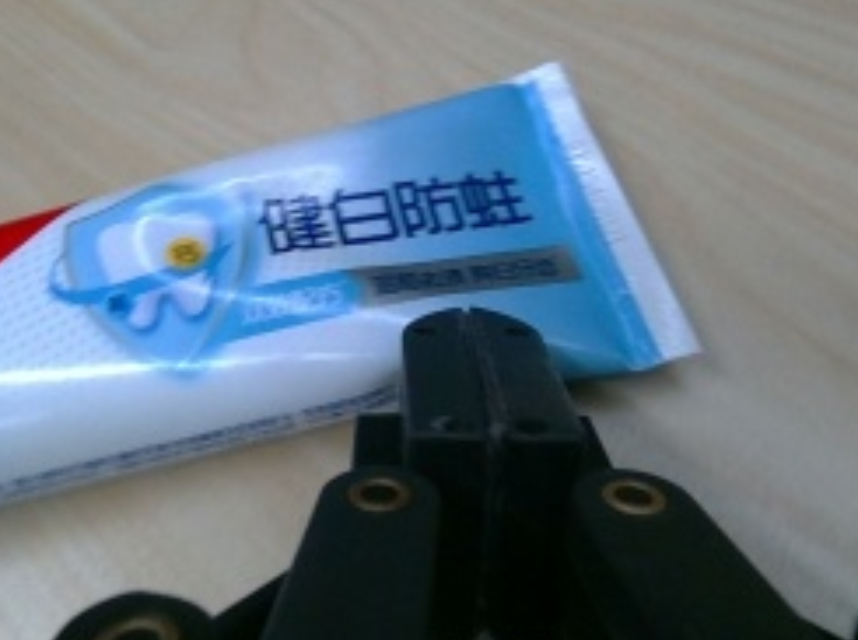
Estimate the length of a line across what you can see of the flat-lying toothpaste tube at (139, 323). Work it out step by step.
Actual span ≈ 4.2 cm
Edge pixels: (112, 198), (170, 461)
Span in the image = √((170 - 112)² + (461 - 198)²) = 269 px
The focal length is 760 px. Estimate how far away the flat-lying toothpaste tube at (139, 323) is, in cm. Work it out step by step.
Distance from the camera = focal length · actual span / span in the image = 760 · 4.2 / 269 = 11.9 cm
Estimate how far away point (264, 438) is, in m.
0.120
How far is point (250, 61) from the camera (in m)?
0.165
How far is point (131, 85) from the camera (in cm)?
16.7
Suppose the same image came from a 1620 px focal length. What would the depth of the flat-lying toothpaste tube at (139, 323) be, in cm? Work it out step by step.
Distance from the camera = focal length · actual span / span in the image = 1620 · 4.2 / 269 = 25.3 cm
